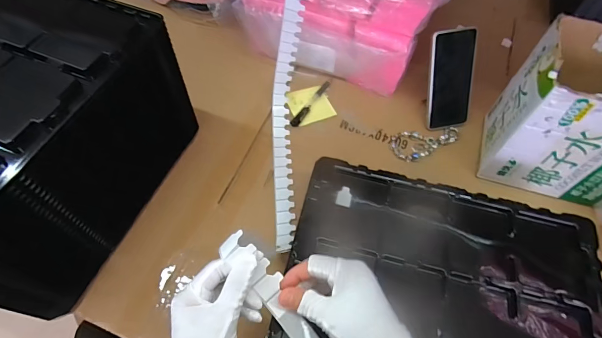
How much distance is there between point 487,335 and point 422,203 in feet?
0.55

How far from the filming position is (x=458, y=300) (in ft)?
1.38

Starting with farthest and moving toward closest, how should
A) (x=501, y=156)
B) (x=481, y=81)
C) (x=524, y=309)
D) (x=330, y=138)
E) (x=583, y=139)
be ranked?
(x=481, y=81)
(x=330, y=138)
(x=501, y=156)
(x=583, y=139)
(x=524, y=309)

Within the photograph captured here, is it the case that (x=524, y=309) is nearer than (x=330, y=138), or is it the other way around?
(x=524, y=309)

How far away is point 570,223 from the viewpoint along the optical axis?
1.513ft

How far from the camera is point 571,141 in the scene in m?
0.48

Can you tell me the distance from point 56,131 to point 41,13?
190mm

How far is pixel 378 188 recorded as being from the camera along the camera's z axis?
0.49 meters

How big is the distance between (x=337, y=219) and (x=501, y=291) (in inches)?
8.36

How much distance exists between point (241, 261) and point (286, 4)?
35.7 cm

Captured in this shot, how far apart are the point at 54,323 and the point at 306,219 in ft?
3.62

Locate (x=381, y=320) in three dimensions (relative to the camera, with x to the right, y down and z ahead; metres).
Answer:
(0.065, 0.124, 0.291)

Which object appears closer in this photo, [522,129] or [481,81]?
[522,129]

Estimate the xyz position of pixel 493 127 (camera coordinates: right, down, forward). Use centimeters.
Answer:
(31.2, -6.7, 57.8)

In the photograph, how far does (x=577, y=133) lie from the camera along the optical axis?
464 millimetres

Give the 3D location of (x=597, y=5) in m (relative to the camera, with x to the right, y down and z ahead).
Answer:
(0.583, -0.321, 0.701)

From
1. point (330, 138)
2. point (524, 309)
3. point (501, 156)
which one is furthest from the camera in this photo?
point (330, 138)

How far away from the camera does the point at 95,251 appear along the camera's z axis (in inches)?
18.33

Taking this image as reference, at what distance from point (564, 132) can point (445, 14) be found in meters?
0.50

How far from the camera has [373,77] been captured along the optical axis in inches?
25.69

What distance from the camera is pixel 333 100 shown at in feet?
2.20

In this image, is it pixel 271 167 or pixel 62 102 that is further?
pixel 271 167

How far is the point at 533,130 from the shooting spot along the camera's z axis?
478mm
